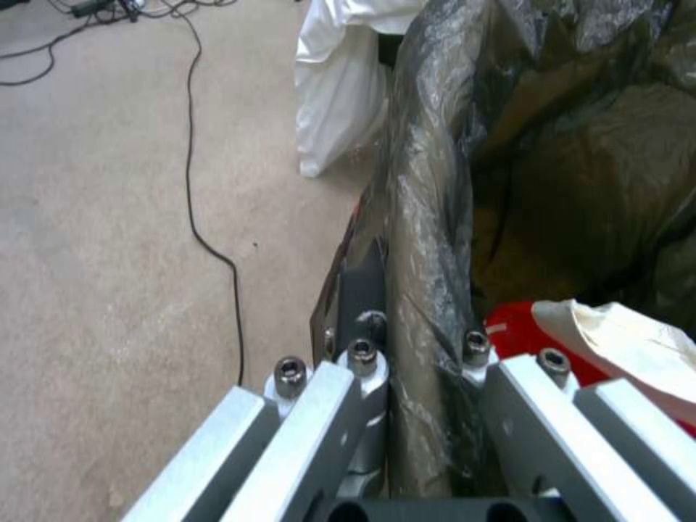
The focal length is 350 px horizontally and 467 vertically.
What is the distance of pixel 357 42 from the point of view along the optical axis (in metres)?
0.664

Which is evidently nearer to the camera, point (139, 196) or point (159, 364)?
point (159, 364)

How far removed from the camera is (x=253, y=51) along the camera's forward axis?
1216 mm

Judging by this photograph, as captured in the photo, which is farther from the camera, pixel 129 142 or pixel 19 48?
pixel 19 48

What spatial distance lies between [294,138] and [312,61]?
24.5 cm

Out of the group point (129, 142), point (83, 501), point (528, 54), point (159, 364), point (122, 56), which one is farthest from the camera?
point (122, 56)

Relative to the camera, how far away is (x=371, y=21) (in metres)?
0.583

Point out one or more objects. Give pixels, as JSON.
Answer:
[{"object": "dark liner", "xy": [427, 217]}]

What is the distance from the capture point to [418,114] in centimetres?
12.1

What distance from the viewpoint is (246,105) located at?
1019 millimetres

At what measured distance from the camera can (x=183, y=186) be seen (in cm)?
82.5

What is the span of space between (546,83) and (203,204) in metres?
0.749

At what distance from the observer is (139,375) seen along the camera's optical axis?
0.565m

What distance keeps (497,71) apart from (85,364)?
68.3 centimetres

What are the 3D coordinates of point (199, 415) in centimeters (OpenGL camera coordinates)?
(-22.7, -16.7, -52.6)

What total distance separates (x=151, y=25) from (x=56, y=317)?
44.18 inches

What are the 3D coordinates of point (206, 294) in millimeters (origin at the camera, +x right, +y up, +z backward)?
(-264, -38, -648)

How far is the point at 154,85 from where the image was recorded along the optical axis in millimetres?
1108
